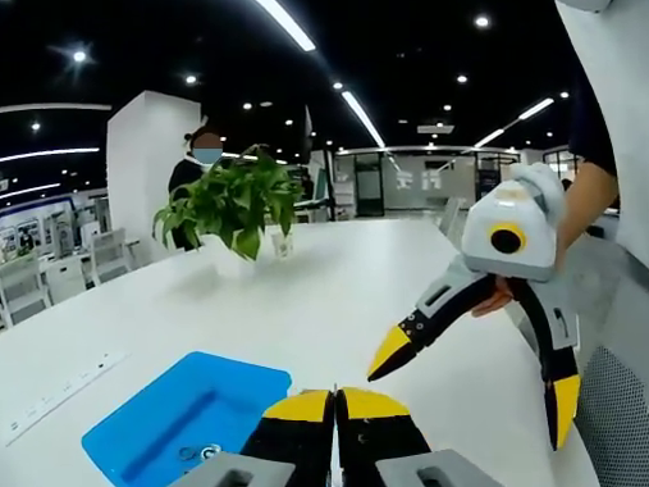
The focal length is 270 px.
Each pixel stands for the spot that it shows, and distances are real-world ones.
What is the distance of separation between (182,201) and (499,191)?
0.668 m

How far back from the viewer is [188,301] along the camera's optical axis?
543mm

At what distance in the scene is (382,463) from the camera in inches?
1.92

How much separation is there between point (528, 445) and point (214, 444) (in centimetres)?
27.1

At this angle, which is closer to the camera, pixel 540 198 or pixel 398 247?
pixel 540 198

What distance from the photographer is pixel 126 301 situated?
0.558 meters

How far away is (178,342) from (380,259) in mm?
578

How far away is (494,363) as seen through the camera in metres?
0.248

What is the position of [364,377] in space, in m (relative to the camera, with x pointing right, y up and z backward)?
(0.043, -0.146, -0.268)

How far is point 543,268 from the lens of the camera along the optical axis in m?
0.147

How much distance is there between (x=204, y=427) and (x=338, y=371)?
6.40 inches

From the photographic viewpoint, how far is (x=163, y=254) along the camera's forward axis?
8.531 feet

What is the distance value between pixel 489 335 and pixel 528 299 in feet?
0.585

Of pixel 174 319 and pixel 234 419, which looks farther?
pixel 174 319

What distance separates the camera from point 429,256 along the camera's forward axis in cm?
74.6

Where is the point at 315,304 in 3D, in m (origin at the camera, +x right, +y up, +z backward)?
(-0.017, -0.111, -0.489)

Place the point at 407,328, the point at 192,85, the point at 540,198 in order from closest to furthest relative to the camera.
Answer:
1. the point at 540,198
2. the point at 407,328
3. the point at 192,85

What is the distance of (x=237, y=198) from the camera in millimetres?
569

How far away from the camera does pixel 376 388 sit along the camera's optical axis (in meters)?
0.247

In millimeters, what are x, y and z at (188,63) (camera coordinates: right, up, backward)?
(-1647, 2227, -2444)

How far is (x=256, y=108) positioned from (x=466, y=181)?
14.476 feet

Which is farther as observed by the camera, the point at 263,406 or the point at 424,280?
the point at 424,280

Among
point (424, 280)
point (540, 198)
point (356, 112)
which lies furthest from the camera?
point (356, 112)
